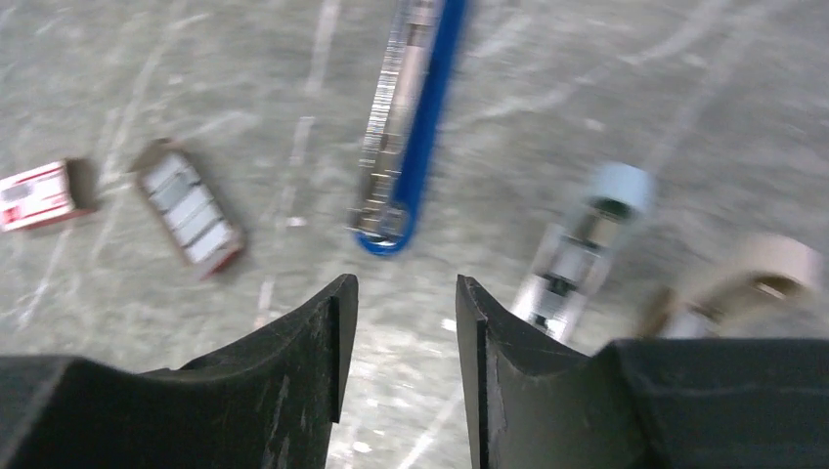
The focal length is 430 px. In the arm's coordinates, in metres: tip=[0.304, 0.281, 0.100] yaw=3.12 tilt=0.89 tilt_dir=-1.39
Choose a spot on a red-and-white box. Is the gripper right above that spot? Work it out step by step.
Red-and-white box: pixel (41, 200)
Going straight down, the gripper lands at: (453, 265)
Error right in the image ≈ -0.284 m
Error up in the image ≈ 0.041 m
Image right, in the arm's axes = (cos(yaw), sin(yaw)) = (cos(3.12), sin(3.12)) = (-1.000, 0.022)
Image up, in the arm's axes = (-sin(yaw), cos(yaw)) = (-0.022, -1.000)
Move = error right × image right + error up × image up = -0.284 × (-1.000, 0.022) + 0.041 × (-0.022, -1.000) = (0.283, -0.047) m
New position = tip + move = (0.304, 0.281) + (0.283, -0.047) = (0.587, 0.234) m
Distance to move = √(0.283² + (-0.047)²) = 0.287 m
Lined up (within 0.02 m)? 0.287 ≥ 0.02, so no
